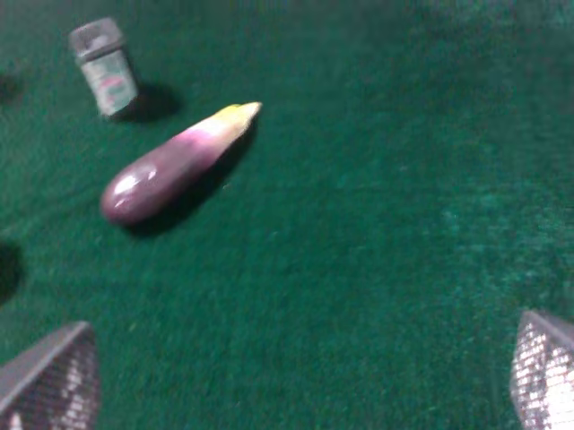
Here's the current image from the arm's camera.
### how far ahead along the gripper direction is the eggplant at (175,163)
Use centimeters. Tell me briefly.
The gripper's remaining advance to be level with the eggplant at (175,163) is 35.3 cm.

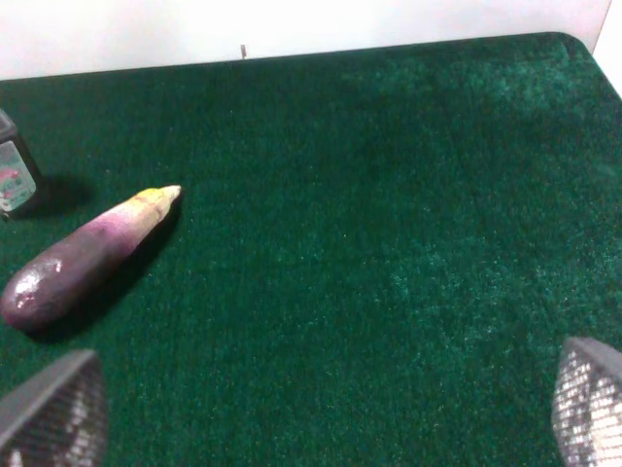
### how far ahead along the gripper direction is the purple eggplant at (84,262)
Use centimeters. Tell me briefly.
The gripper's remaining advance to be level with the purple eggplant at (84,262) is 30.2 cm.

